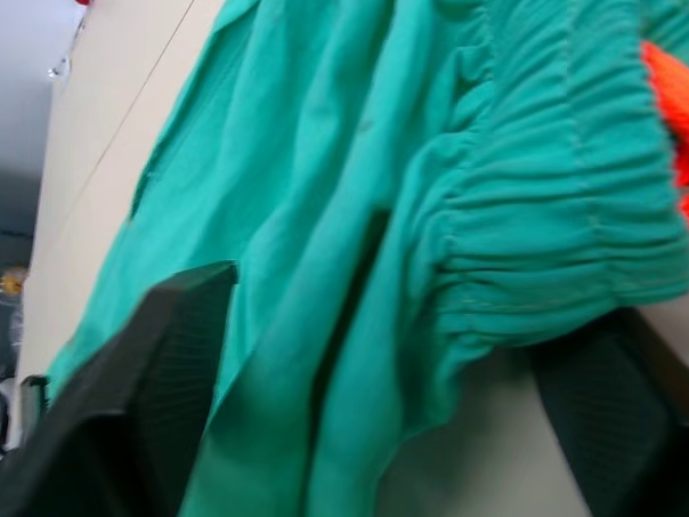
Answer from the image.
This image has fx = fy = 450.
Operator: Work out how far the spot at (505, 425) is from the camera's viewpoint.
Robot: approx. 3.3 inches
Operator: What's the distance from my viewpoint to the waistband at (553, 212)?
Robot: approx. 2.4 inches
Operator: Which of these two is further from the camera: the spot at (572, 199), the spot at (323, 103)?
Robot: the spot at (323, 103)
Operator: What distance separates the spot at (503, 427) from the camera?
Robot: approx. 3.3 inches
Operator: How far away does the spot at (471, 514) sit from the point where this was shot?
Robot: approx. 3.4 inches
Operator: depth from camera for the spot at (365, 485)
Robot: approx. 3.1 inches
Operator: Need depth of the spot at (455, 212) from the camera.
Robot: approx. 2.8 inches
